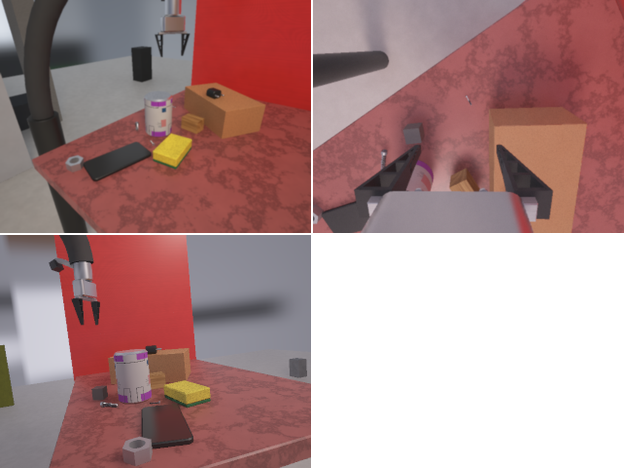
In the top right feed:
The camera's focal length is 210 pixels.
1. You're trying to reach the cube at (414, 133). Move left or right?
Left
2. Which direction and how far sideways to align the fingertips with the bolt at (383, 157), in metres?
0.148 metres to the left
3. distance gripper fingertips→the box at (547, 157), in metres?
0.171 metres
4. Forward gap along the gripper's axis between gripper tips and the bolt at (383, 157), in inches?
6.8 inches
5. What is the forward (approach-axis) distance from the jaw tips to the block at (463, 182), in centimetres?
14.6 centimetres
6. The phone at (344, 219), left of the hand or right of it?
Left
